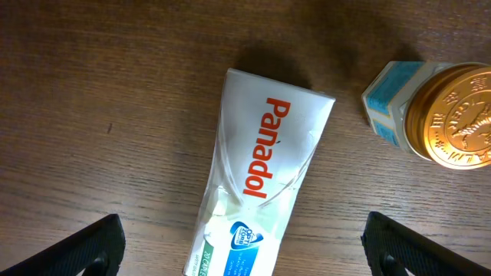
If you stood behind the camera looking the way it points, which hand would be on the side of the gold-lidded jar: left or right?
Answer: right
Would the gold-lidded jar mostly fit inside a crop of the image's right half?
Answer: yes
